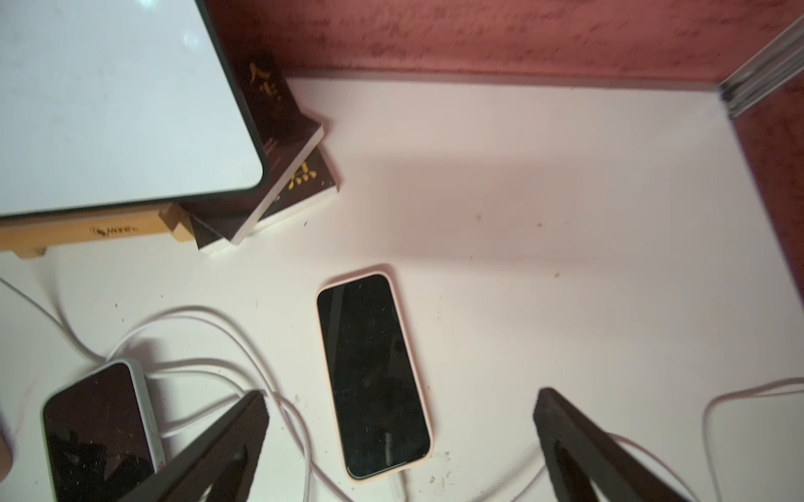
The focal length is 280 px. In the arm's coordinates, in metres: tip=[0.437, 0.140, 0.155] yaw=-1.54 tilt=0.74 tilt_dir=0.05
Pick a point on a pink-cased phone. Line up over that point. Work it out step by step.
Pink-cased phone: at (373, 375)
Where the gripper would land: (401, 361)
Error right in the picture ≈ -0.025 m
Error up in the picture ≈ -0.011 m
Picture right, in the arm's axes = (cos(yaw), sin(yaw)) = (cos(-1.54), sin(-1.54)) = (0.031, -1.000)
Picture up, in the arm's axes = (-sin(yaw), cos(yaw)) = (1.000, 0.031)
Move = error right × picture right + error up × picture up = -0.025 × (0.031, -1.000) + (-0.011) × (1.000, 0.031) = (-0.012, 0.025) m
Target = tip + move = (0.437, 0.140) + (-0.012, 0.025) = (0.425, 0.165) m
Distance to move = √((-0.012)² + 0.025²) = 0.028 m
Already lined up (within 0.02 m)? 0.028 ≥ 0.02, so no
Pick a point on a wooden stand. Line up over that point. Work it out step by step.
Wooden stand: at (86, 230)
Where the gripper would land: (401, 361)
Error right in the picture ≈ -0.271 m
Error up in the picture ≈ 0.099 m
Picture right, in the arm's axes = (cos(yaw), sin(yaw)) = (cos(-1.54), sin(-1.54)) = (0.031, -1.000)
Picture up, in the arm's axes = (-sin(yaw), cos(yaw)) = (1.000, 0.031)
Move = error right × picture right + error up × picture up = -0.271 × (0.031, -1.000) + 0.099 × (1.000, 0.031) = (0.091, 0.274) m
Target = tip + move = (0.437, 0.140) + (0.091, 0.274) = (0.528, 0.414) m
Distance to move = √(0.091² + 0.274²) = 0.289 m
Already lined up (within 0.02 m)? 0.289 ≥ 0.02, so no
